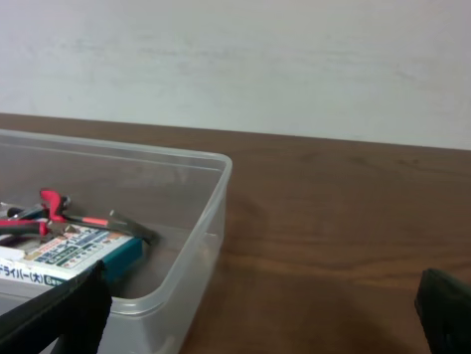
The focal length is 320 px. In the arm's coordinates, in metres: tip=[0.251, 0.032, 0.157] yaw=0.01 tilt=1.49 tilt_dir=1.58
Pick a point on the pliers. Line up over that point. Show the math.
Pliers: pixel (54, 204)
Spot straight below the gripper: below the picture
Gap right in the picture ≈ -0.222 m
Gap up in the picture ≈ 0.216 m
Picture right, in the arm's axes = (cos(yaw), sin(yaw)) = (cos(0.01), sin(0.01)) = (1.000, 0.010)
Picture up, in the arm's axes = (-sin(yaw), cos(yaw)) = (-0.010, 1.000)
Move = gap right × picture right + gap up × picture up = -0.222 × (1.000, 0.010) + 0.216 × (-0.010, 1.000) = (-0.224, 0.214) m
Target = tip + move = (0.251, 0.032) + (-0.224, 0.214) = (0.027, 0.246) m
Distance to move = √((-0.224)² + 0.214²) = 0.310 m
Lined up before moving (within 0.02 m)? 0.310 ≥ 0.02, so no
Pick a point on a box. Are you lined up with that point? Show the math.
Box: pixel (45, 256)
Spot straight below the gripper: below the picture
Gap right in the picture ≈ -0.186 m
Gap up in the picture ≈ 0.139 m
Picture right, in the arm's axes = (cos(yaw), sin(yaw)) = (cos(0.01), sin(0.01)) = (1.000, 0.010)
Picture up, in the arm's axes = (-sin(yaw), cos(yaw)) = (-0.010, 1.000)
Move = gap right × picture right + gap up × picture up = -0.186 × (1.000, 0.010) + 0.139 × (-0.010, 1.000) = (-0.187, 0.137) m
Target = tip + move = (0.251, 0.032) + (-0.187, 0.137) = (0.064, 0.169) m
Distance to move = √((-0.187)² + 0.137²) = 0.232 m
Lined up (within 0.02 m)? 0.232 ≥ 0.02, so no
